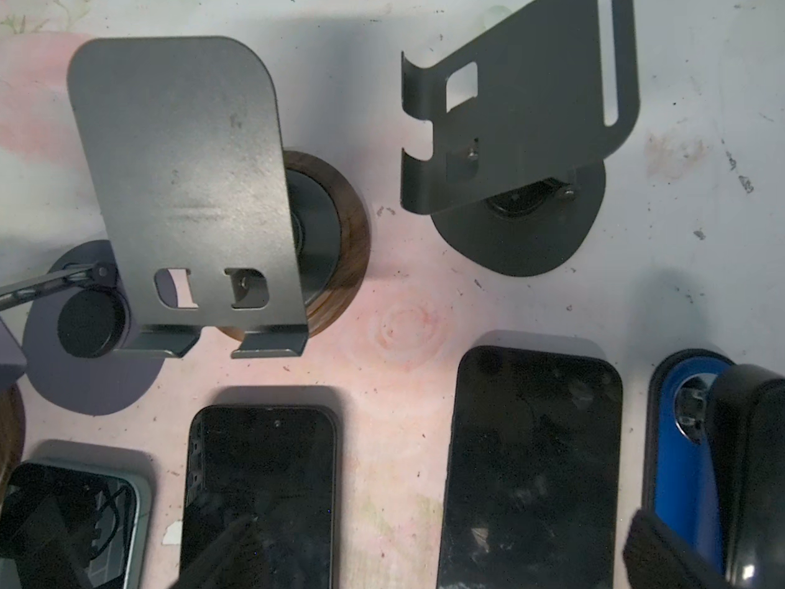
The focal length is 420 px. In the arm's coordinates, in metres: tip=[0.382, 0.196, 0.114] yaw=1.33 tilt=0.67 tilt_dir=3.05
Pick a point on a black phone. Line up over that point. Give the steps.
Black phone: pixel (264, 453)
Going straight down, the gripper lands at: (458, 462)
Offset right in the picture ~ -0.090 m
Offset up in the picture ~ 0.003 m
Picture right, in the arm's axes = (cos(yaw), sin(yaw)) = (cos(1.33), sin(1.33)) = (0.238, 0.971)
Picture up, in the arm's axes = (-sin(yaw), cos(yaw)) = (-0.971, 0.238)
Move = offset right * picture right + offset up * picture up = -0.090 * (0.238, 0.971) + 0.003 * (-0.971, 0.238) = (-0.024, -0.087) m
Goal = tip + move = (0.382, 0.196) + (-0.024, -0.087) = (0.358, 0.109) m
Length of the move = sqrt((-0.024)**2 + (-0.087)**2) = 0.090 m
Already lined up (within 0.02 m)? 0.090 >= 0.02, so no
